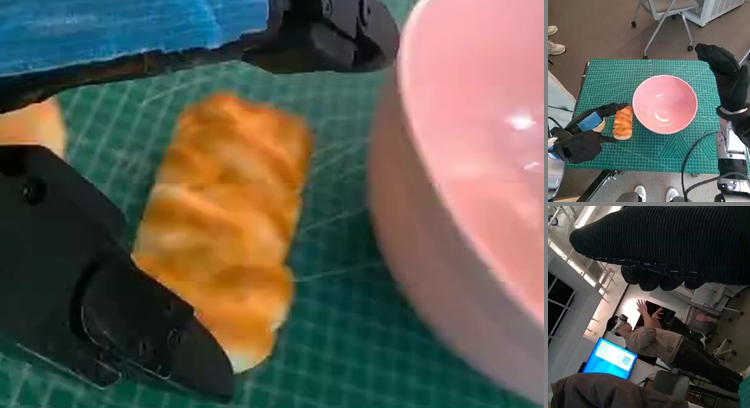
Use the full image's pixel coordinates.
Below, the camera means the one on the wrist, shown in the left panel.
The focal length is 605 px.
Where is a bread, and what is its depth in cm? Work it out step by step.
Pixel: (225, 218)
Edges: (147, 203), (289, 251)
Size in the image = √((289 − 147)² + (251 − 203)²) = 150 px
Actual size ≈ 5.5 cm
Depth = focal length × actual size ÷ size in the image = 605 × 5.5 ÷ 150 = 22.2 cm
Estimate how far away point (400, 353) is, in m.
0.257
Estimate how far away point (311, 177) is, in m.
0.296
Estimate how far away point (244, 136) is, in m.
0.236
